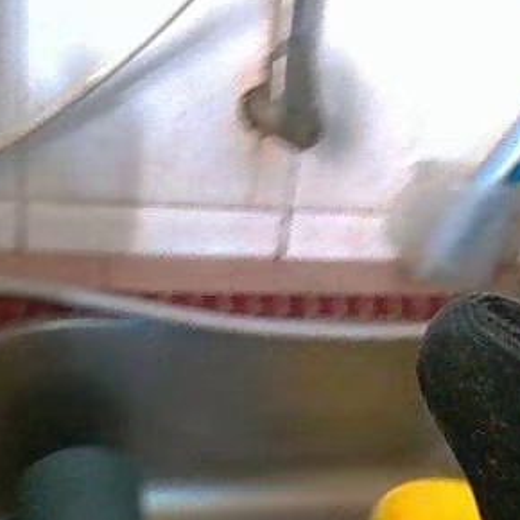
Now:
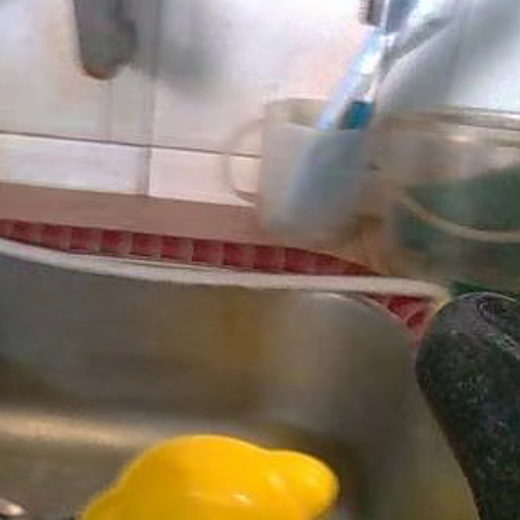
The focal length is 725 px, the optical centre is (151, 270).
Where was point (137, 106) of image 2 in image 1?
[283, 173]
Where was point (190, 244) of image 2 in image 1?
[366, 301]
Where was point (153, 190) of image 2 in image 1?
[290, 252]
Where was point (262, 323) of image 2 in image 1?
hidden
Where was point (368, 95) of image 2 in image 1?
out of view
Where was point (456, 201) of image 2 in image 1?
out of view
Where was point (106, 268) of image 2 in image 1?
[314, 332]
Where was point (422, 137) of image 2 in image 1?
out of view
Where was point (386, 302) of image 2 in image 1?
out of view
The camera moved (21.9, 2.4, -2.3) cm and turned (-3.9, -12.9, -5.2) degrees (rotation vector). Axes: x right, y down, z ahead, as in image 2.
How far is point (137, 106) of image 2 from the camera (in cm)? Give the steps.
Same point in image 1: (283, 173)
Lens distortion: small
Corrected for the turn = (283, 173) rotated by (3.9, 12.9, 5.2) degrees = (476, 134)
Parallax in x = 476 - 137 = 339 px
Pixels from centre = 476 - 151 = 325 px
Depth = (focal length * move right - pixels from centre * move ahead) / parallax = (725 * 21.9 - 325 * (-2.3)) / 339 = (15877.5 - (-747.5)) / 339 = 16625 / 339 = 49.0 cm
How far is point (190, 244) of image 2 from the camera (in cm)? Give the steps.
Same point in image 1: (366, 301)
Lens distortion: small
Corrected for the turn = (366, 301) rotated by (3.9, 12.9, 5.2) degrees = (557, 281)
Parallax in x = 557 - 190 = 367 px
Pixels from centre = 557 - 151 = 406 px
Depth = (focal length * move right - pixels from centre * move ahead) / parallax = (725 * 21.9 - 406 * (-2.3)) / 367 = (15877.5 - (-933.8)) / 367 = 16811.3 / 367 = 45.8 cm
